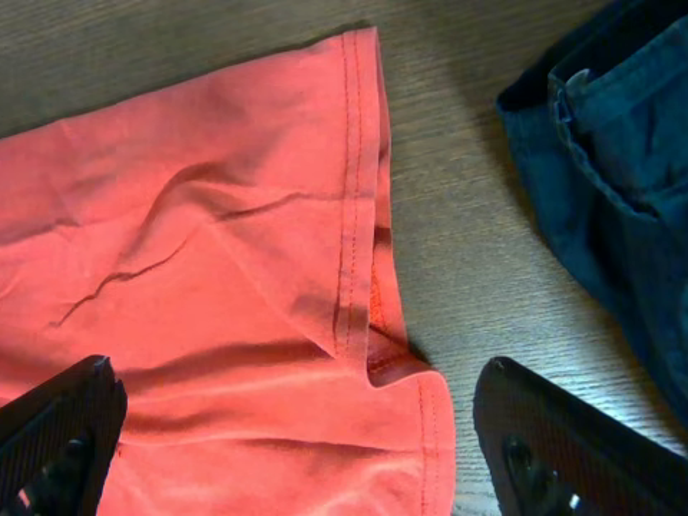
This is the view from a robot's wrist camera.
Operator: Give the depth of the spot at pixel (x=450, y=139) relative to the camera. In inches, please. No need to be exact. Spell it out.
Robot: eight inches
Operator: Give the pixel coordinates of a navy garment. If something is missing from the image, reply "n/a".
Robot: (x=652, y=187)
